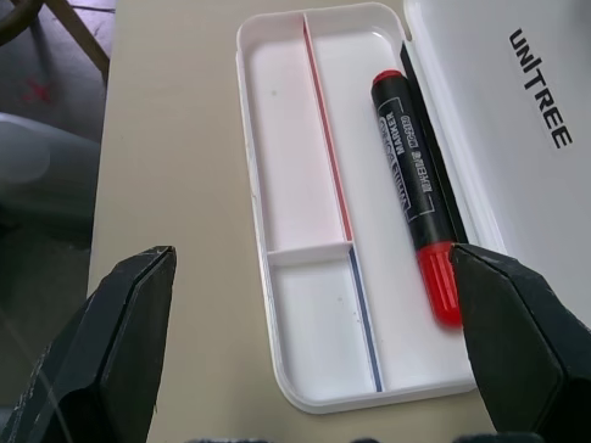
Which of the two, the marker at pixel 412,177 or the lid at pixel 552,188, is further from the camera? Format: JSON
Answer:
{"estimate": "marker"}
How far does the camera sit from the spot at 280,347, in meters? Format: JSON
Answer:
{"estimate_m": 0.193}
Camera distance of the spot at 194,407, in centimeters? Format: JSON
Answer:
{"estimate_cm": 18.4}
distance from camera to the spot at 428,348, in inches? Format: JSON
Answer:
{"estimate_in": 7.5}
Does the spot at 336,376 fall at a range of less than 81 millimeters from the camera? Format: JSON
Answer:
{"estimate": false}
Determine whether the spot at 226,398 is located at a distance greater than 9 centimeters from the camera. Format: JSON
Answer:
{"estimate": true}
